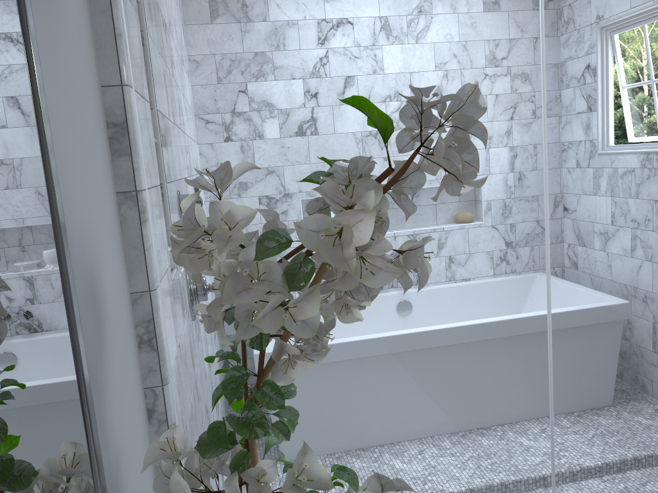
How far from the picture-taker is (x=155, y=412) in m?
0.95

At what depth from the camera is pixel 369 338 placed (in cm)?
421

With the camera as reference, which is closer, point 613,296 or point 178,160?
point 613,296

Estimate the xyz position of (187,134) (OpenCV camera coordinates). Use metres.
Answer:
(-1.24, -0.98, 4.98)

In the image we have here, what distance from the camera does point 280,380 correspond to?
2.04 ft

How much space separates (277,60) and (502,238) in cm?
282

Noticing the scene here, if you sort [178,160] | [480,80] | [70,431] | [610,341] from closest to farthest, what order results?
1. [70,431]
2. [610,341]
3. [178,160]
4. [480,80]

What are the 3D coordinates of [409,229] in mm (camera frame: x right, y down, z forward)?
(726, -153, 5131)

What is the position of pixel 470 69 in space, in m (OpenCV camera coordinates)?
(1.34, -1.68, 5.41)

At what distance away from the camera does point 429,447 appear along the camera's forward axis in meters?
3.72

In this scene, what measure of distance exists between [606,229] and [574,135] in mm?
1001

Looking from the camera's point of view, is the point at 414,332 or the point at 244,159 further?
the point at 244,159

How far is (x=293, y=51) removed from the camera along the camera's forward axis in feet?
18.8

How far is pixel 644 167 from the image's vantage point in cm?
432

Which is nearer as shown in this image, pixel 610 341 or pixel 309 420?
pixel 610 341

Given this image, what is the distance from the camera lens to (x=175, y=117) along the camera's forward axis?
464 centimetres

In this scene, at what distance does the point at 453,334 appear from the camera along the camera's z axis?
159 inches

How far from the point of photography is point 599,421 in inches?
140

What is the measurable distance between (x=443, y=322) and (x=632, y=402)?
4.91ft

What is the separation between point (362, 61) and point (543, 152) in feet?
6.43

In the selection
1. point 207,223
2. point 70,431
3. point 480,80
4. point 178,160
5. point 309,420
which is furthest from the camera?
point 480,80

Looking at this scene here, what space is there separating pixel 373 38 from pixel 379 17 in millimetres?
226

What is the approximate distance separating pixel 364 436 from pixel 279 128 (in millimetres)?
3079
